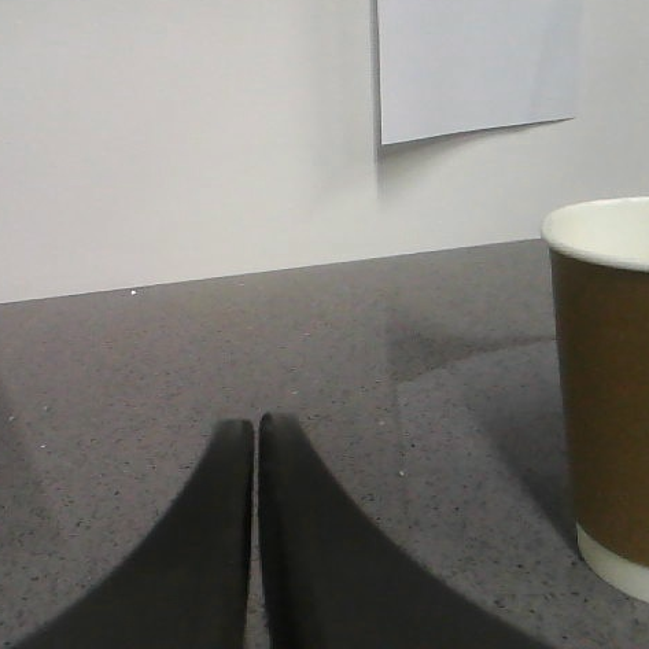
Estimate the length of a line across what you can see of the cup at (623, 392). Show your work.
True span ≈ 14.3 cm
Edges: (623, 199), (623, 590)
Span in pixels = 590 − 199 = 391 px
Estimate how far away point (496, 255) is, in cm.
62.7
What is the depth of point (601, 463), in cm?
23.6
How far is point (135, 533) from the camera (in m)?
0.298
